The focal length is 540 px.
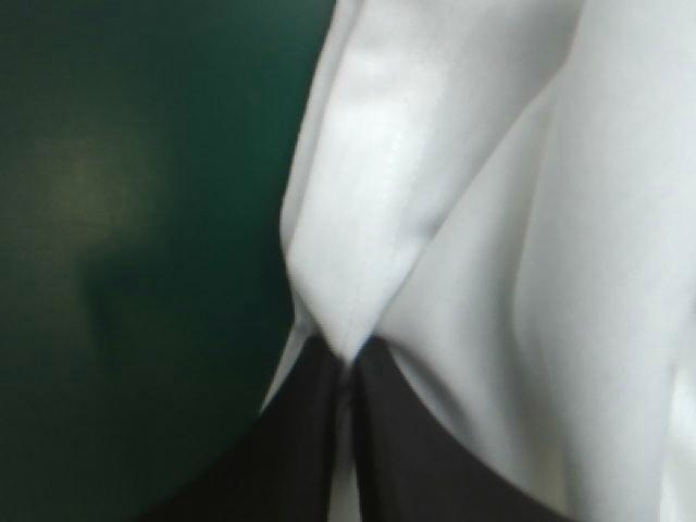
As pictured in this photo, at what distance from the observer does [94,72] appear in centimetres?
9.4

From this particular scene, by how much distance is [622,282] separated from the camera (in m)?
0.102

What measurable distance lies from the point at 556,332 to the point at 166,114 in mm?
86

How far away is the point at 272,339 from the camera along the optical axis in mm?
115

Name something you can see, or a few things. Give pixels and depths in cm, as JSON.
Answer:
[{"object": "T-shirt", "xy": [489, 216], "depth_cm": 11.0}]

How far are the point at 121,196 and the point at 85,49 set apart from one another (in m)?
0.026

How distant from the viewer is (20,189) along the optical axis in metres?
0.098

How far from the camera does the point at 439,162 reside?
109 mm

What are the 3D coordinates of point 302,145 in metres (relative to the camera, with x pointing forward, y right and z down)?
(0.103, -0.008, -0.017)

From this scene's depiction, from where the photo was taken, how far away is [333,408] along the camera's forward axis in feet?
0.325

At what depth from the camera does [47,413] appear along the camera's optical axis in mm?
117

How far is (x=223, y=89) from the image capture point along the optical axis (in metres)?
0.096

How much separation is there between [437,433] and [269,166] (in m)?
0.056

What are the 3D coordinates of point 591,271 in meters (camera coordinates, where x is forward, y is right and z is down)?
(0.104, 0.047, 0.007)

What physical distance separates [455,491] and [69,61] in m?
0.090
